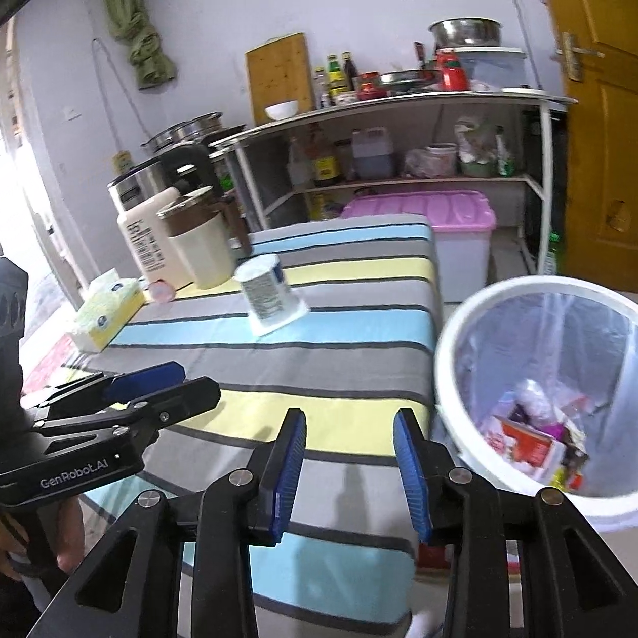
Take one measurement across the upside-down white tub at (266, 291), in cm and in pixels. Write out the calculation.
Physical size ≈ 7.8 cm
Edges: (249, 259), (283, 326)
Size in pixels = √((283 - 249)² + (326 - 259)²) = 75 px
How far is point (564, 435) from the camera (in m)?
0.236
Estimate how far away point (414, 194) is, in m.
1.107
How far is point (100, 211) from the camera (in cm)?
101.2
